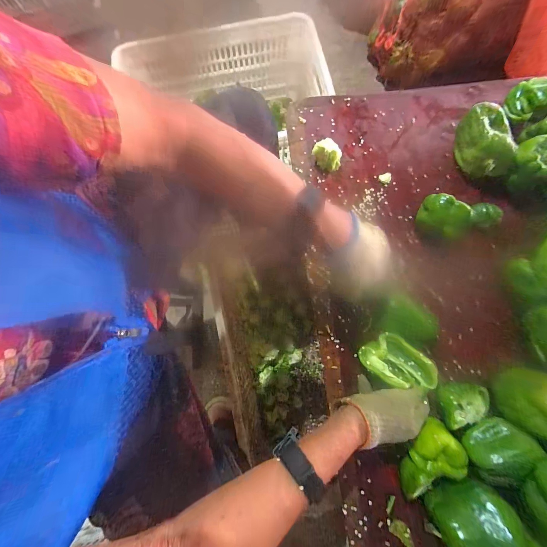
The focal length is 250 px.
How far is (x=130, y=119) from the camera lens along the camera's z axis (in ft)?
0.66

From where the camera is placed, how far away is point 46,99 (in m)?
0.15

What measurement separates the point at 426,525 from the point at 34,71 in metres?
0.60

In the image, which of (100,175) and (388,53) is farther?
(388,53)

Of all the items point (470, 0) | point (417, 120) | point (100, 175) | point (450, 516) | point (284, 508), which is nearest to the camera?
point (100, 175)

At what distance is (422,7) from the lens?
29.62 inches

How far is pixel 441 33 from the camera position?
2.489ft

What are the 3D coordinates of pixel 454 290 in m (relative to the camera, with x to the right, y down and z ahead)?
(0.300, 0.027, 0.423)

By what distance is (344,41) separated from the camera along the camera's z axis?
981 mm

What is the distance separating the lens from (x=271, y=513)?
246 millimetres

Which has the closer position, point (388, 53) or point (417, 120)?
point (417, 120)

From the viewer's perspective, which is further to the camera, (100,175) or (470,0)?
(470,0)

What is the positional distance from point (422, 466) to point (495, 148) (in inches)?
19.63

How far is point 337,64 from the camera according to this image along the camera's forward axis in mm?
962

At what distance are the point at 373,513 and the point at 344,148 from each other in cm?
58.9

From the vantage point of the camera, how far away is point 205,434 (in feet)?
1.10

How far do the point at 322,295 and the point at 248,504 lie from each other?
28.8cm

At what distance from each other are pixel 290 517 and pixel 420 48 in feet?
3.92

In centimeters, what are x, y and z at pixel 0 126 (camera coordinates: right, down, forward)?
(-15.5, -8.4, 14.4)

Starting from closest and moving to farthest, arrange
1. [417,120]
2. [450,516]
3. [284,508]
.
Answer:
1. [284,508]
2. [450,516]
3. [417,120]

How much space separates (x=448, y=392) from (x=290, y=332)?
1.273 ft

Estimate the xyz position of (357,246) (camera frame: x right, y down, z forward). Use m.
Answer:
(0.101, -0.033, 0.305)

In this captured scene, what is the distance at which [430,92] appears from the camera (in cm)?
51.5
